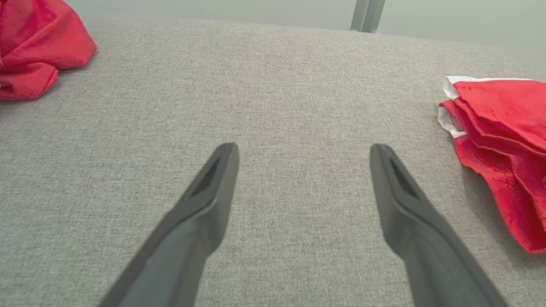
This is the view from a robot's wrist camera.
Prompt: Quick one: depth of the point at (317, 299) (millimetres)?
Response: 161 mm

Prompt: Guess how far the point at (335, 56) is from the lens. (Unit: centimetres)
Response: 33 cm

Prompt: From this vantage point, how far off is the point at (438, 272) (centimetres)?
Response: 7 cm

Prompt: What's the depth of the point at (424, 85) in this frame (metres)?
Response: 0.31 m

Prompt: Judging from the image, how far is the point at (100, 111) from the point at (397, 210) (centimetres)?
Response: 22 cm

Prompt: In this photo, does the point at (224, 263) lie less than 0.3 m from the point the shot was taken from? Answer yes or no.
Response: yes

